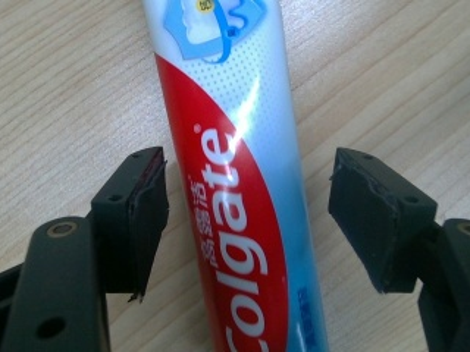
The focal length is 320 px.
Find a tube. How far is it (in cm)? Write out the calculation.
Position in the image: (216, 37)
Edges: (182, 182), (300, 165)
Apparent size = √((300 − 182)² + (182 − 165)²) = 119 px
Real size ≈ 3.3 cm
Distance = focal length × real size / apparent size = 320 × 3.3 / 119 = 8.9 cm
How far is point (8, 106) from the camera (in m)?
0.119
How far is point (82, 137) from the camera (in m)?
0.120
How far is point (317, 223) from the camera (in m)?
0.127
